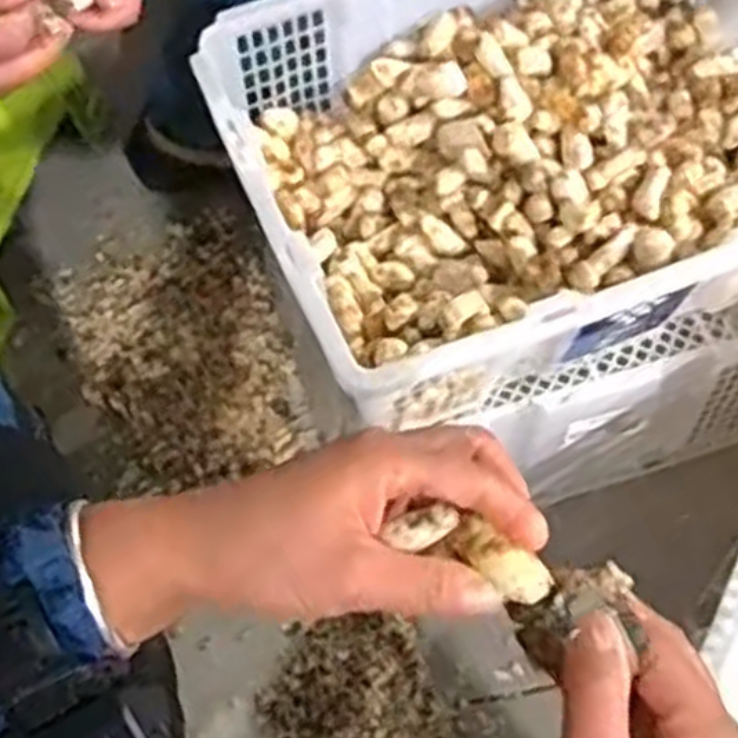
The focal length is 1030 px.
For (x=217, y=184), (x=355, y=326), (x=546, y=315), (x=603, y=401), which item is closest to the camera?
(x=546, y=315)

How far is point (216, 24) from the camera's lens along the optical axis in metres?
0.82

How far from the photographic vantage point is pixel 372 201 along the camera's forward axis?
0.92 m

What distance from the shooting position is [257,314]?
42.04 inches

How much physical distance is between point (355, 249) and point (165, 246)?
329 millimetres

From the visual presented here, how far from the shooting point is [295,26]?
868 mm

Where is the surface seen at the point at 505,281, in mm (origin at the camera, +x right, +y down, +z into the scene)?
(108, -69, 824)

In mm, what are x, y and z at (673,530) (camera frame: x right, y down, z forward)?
(307, 163, 1034)

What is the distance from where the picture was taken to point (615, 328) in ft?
2.75

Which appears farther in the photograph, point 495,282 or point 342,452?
point 495,282

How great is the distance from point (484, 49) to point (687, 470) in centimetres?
46.9

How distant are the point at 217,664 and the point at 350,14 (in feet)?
1.90

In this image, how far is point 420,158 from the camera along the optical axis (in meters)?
0.91

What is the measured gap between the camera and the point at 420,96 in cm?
87.9

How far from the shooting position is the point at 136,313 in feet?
3.55

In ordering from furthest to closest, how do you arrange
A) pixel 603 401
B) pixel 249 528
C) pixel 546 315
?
pixel 603 401
pixel 546 315
pixel 249 528

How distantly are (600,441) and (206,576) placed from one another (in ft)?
2.08

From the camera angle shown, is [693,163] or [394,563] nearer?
[394,563]

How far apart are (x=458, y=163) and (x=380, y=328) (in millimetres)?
158

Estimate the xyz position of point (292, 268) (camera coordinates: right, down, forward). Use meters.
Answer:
(-0.055, -0.071, 0.739)

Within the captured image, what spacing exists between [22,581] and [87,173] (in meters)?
0.87

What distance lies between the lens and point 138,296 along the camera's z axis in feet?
3.59

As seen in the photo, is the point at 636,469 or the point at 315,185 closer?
the point at 315,185
